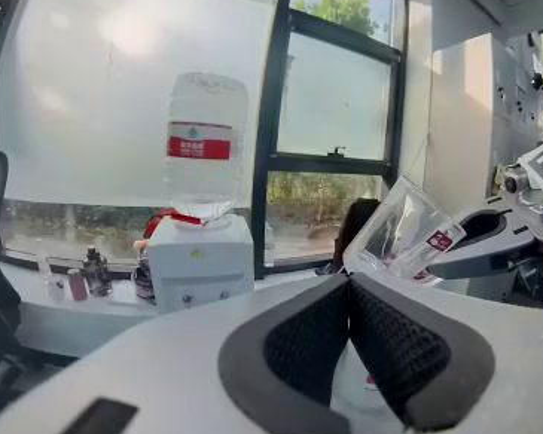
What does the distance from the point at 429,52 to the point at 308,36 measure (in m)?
0.831

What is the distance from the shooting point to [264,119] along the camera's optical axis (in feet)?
3.746

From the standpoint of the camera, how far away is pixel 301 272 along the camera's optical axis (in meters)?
1.436

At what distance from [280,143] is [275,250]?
0.665m

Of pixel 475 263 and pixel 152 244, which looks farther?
pixel 152 244

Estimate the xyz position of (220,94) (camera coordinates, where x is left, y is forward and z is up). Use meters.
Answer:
(0.169, 0.622, 0.350)

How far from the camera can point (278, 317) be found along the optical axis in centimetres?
7.7

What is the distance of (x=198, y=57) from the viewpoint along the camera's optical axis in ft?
3.445

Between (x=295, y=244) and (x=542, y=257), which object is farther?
(x=295, y=244)

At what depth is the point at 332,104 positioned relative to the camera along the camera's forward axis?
1.227 meters

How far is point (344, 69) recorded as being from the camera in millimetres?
1167

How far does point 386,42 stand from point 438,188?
1202mm

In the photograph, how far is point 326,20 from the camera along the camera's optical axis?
3.386 feet

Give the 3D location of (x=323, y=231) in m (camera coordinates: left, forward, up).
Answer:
(-0.346, 1.533, -0.104)

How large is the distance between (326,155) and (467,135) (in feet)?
2.789

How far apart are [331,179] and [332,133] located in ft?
1.017

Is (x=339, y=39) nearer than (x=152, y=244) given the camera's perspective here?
No

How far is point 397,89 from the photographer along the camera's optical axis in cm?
122.7

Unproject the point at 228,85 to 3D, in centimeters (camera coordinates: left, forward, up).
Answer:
(15.3, 62.7, 38.6)

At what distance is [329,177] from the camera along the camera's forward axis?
1.421m

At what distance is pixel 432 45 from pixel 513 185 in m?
1.529
